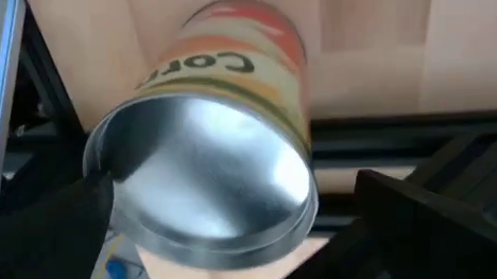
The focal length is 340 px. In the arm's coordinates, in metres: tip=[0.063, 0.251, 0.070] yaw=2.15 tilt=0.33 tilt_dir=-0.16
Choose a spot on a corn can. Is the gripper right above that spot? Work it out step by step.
Corn can: at (210, 163)
Going straight down, the gripper lands at: (241, 177)
Offset right in the image ≈ -0.011 m
Offset up in the image ≈ 0.004 m
Image right, in the arm's axes = (cos(yaw), sin(yaw)) = (cos(2.15), sin(2.15)) = (-0.547, 0.837)
Image up, in the arm's axes = (-sin(yaw), cos(yaw)) = (-0.837, -0.547)
Move = offset right × image right + offset up × image up = -0.011 × (-0.547, 0.837) + 0.004 × (-0.837, -0.547) = (0.003, -0.011) m
Goal = tip + move = (0.063, 0.251) + (0.003, -0.011) = (0.066, 0.240) m
Distance to move = √(0.003² + (-0.011)²) = 0.011 m
Lined up (within 0.02 m)? 0.011 < 0.02, so yes
